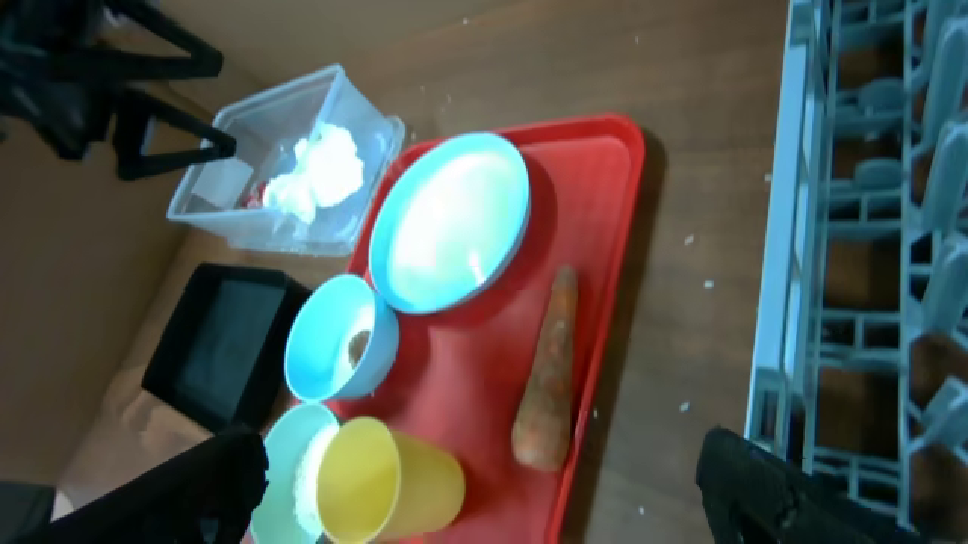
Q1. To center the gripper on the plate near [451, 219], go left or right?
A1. Left

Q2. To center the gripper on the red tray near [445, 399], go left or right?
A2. Left

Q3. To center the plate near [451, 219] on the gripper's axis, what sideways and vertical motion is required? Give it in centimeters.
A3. Left 3cm and down 8cm

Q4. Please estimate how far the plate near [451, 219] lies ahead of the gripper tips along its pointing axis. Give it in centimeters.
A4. 38cm

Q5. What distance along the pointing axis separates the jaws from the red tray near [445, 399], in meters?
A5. 0.24m

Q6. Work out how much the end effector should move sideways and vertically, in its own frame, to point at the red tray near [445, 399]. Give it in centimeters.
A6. Left 3cm and down 19cm

